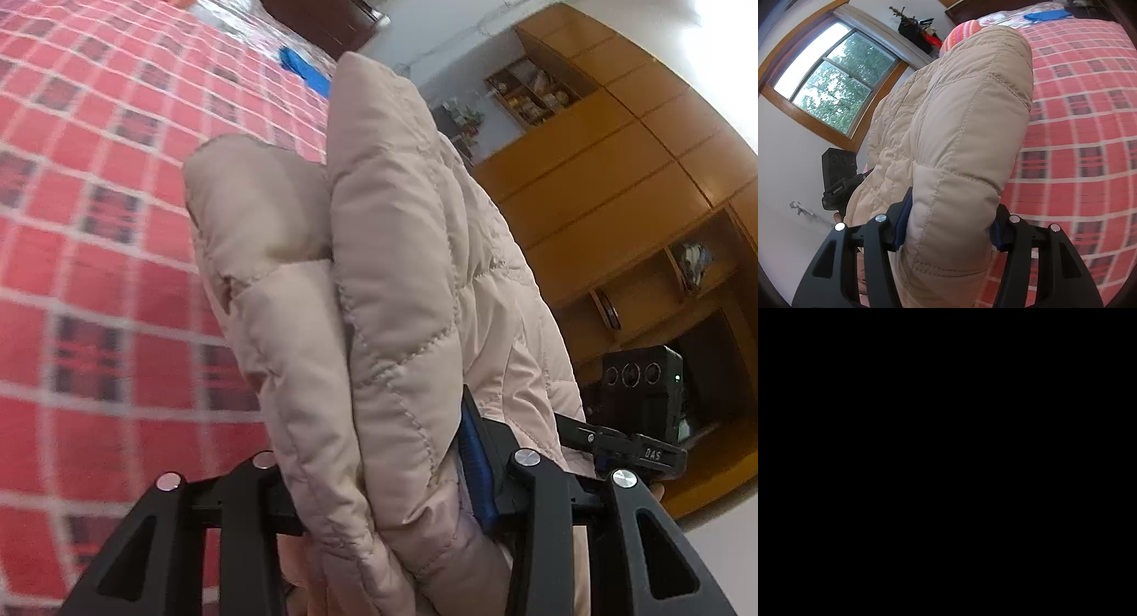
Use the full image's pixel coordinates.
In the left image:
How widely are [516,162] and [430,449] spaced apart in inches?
81.20

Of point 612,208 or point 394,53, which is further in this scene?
point 394,53

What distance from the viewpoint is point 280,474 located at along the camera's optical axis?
7.6 centimetres

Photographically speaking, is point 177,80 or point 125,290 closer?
point 125,290

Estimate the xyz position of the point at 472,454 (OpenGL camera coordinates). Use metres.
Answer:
(0.024, -0.039, -0.081)

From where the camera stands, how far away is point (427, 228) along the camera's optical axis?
0.258 feet

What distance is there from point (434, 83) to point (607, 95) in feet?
4.937

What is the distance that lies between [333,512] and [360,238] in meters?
0.063

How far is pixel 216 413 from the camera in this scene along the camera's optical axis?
0.146 m

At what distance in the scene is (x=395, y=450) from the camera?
7.2 cm

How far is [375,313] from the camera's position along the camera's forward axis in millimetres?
76

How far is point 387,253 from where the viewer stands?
7.6 cm

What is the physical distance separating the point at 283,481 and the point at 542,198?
1.908 metres

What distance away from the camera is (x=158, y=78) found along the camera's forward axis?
0.647ft

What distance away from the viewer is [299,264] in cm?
7.6

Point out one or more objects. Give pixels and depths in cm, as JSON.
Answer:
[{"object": "quilted beige jacket", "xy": [395, 286], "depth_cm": 7.6}]

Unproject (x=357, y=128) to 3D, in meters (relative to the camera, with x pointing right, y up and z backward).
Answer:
(-0.006, 0.048, -0.081)

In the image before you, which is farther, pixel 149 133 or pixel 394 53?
pixel 394 53
